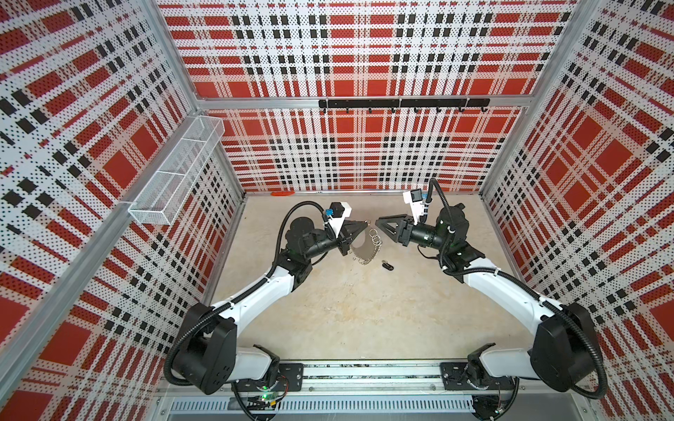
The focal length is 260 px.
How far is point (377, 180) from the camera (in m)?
1.28
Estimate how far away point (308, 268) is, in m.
0.64
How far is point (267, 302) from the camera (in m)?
0.54
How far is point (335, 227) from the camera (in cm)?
67.1
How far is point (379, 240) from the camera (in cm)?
74.7
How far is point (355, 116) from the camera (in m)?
0.99
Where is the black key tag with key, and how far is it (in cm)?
(385, 264), 99.0 cm
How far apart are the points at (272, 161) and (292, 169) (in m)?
0.10
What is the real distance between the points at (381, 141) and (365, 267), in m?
0.53
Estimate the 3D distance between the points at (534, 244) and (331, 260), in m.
0.76
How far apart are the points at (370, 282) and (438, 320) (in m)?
0.26
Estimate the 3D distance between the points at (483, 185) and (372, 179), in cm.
53.5
